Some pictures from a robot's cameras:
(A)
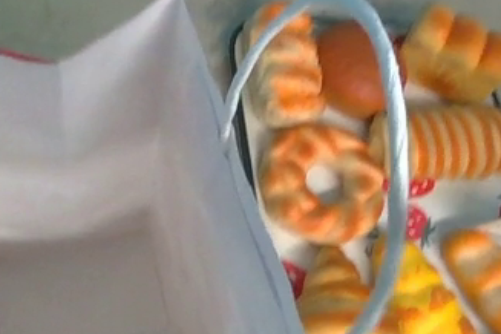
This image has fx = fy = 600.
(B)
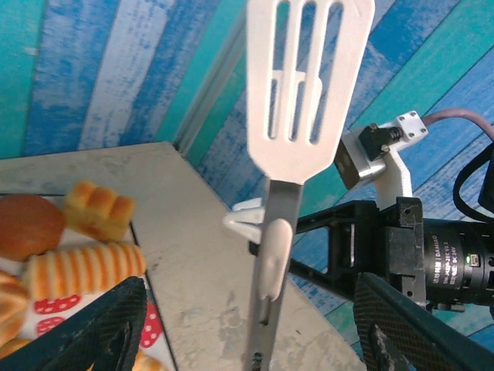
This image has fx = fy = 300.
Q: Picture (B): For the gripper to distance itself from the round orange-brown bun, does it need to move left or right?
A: right
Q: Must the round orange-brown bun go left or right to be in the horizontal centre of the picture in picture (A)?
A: left
